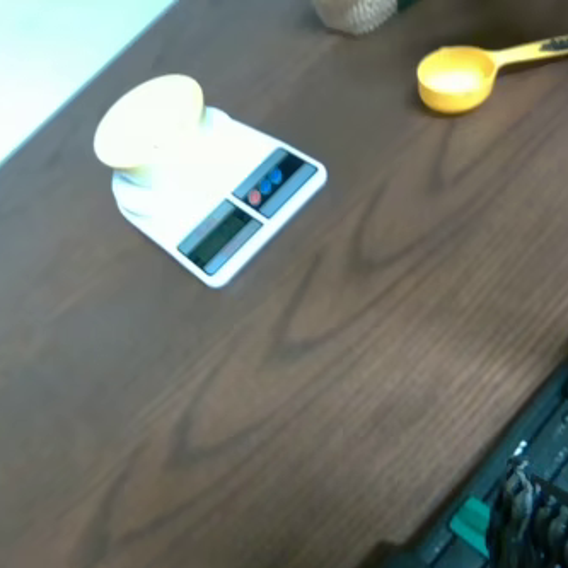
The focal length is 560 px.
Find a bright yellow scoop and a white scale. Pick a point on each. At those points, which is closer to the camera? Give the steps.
Bright yellow scoop: at (459, 69), depth ≈ 48.8 cm
White scale: at (212, 181), depth ≈ 54.0 cm
Depths: 48.8 < 54.0
Answer: bright yellow scoop
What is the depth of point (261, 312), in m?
0.464
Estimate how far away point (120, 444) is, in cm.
45.0
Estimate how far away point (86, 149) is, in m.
0.716
